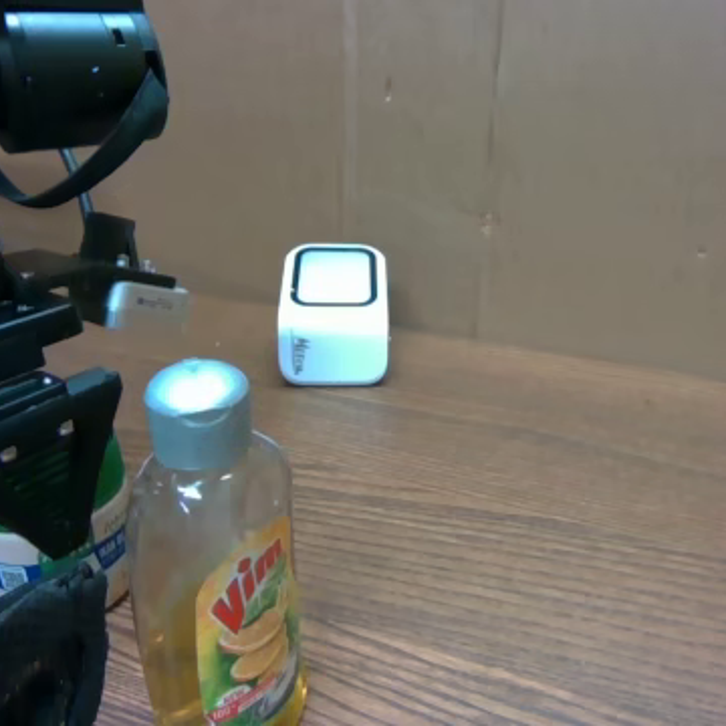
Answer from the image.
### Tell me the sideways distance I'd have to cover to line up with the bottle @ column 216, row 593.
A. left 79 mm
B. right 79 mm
A.

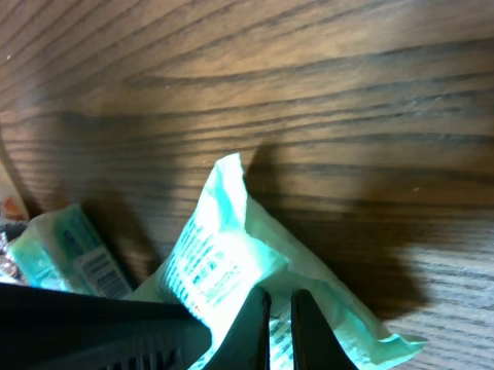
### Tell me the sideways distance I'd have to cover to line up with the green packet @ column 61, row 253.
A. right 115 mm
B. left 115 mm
B.

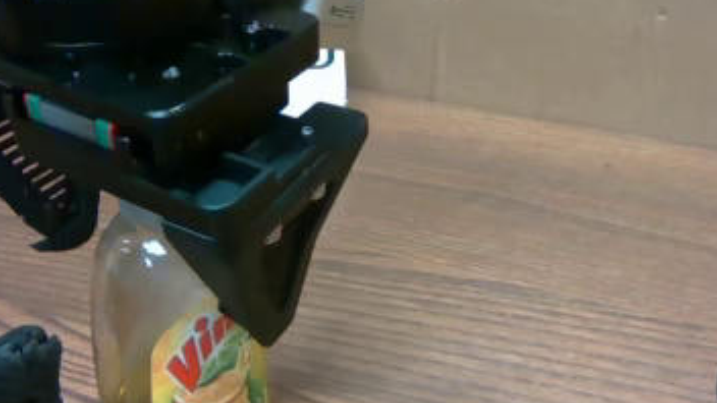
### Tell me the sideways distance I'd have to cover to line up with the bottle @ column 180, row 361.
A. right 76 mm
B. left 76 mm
B.

